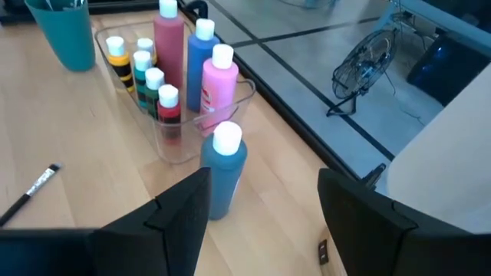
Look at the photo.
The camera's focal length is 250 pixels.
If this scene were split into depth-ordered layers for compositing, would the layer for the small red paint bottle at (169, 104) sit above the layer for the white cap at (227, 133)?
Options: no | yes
no
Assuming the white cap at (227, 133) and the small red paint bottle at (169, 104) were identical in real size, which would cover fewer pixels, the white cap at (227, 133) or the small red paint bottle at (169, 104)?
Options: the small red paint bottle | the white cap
the small red paint bottle
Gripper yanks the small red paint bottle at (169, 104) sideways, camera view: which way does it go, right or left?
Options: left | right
right
